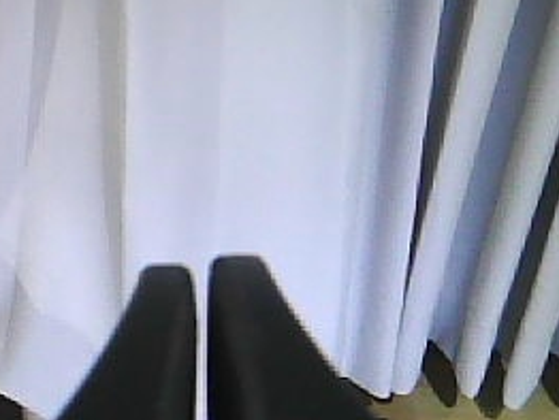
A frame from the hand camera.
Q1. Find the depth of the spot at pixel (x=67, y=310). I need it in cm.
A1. ~106.4 cm

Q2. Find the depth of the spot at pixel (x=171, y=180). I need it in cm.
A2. ~101.5 cm

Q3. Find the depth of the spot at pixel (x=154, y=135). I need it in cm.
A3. ~97.8 cm

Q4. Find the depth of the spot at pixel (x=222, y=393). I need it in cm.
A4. ~10.1 cm

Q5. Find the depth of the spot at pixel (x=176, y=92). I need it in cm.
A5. ~97.1 cm

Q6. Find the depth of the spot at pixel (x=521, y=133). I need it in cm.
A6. ~119.6 cm

